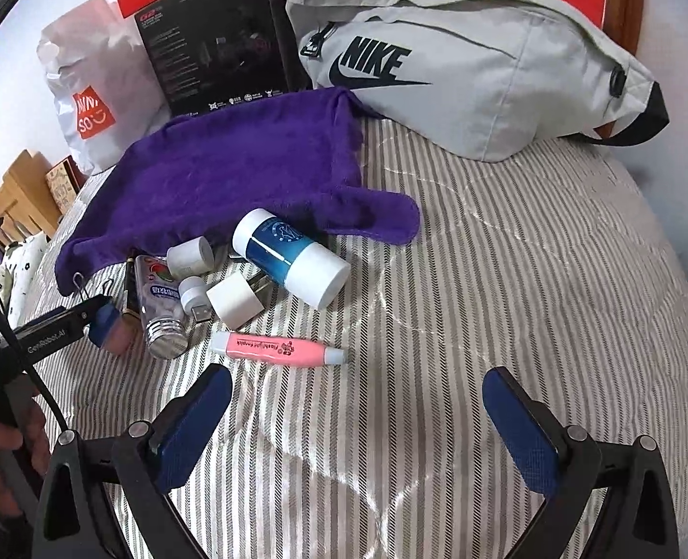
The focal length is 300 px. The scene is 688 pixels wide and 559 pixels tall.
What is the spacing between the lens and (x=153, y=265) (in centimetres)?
19.9

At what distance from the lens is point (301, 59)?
12.87 inches

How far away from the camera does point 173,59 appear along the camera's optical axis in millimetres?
296

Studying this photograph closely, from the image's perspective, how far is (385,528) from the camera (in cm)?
11.7

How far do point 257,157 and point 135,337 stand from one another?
21.6 cm

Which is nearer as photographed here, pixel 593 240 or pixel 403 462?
pixel 403 462

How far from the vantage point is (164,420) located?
2.71 inches

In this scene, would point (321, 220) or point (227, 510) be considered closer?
point (227, 510)

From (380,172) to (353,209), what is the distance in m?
0.086

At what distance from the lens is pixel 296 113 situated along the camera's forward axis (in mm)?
315

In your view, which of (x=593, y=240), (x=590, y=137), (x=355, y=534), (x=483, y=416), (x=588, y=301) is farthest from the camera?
(x=590, y=137)

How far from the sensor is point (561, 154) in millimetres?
259

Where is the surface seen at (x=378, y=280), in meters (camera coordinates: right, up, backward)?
(0.023, -0.001, -0.200)

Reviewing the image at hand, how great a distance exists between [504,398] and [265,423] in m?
0.132

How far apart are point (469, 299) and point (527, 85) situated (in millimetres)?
179

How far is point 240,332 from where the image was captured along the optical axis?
0.191 m

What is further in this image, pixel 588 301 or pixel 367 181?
pixel 367 181

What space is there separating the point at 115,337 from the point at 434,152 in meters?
0.334

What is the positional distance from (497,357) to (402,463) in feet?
0.277

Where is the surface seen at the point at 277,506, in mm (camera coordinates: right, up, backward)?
(-39, -127, -129)

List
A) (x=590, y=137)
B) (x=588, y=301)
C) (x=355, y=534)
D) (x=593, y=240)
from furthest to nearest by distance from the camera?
(x=590, y=137)
(x=593, y=240)
(x=588, y=301)
(x=355, y=534)

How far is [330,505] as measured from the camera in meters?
0.127

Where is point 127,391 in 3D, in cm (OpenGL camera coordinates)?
(-17.0, -8.6, -17.4)
